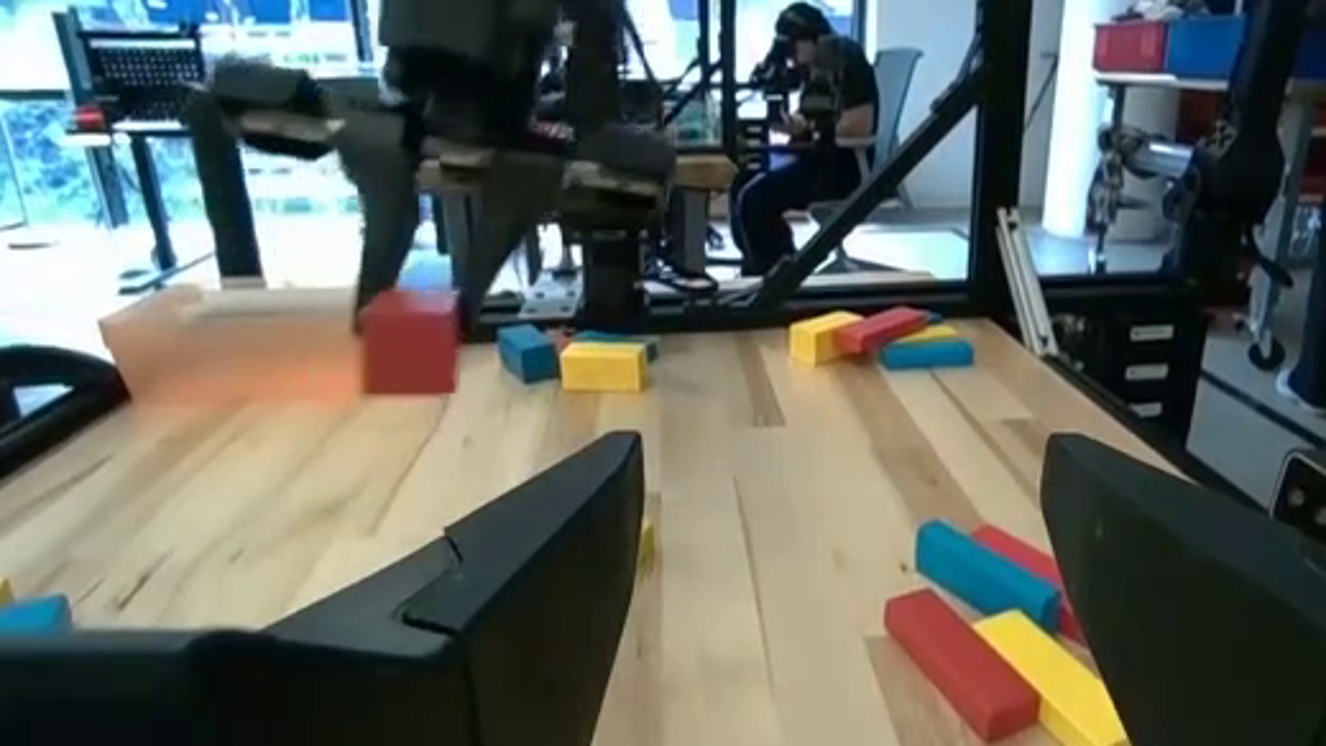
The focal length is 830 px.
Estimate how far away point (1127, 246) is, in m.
3.927
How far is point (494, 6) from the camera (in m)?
0.298
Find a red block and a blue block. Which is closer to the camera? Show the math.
Red block: pixel (961, 665), depth ≈ 32.5 cm
Blue block: pixel (961, 565), depth ≈ 38.5 cm
Comparison: 32.5 < 38.5
Closer: red block
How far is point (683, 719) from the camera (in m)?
0.317
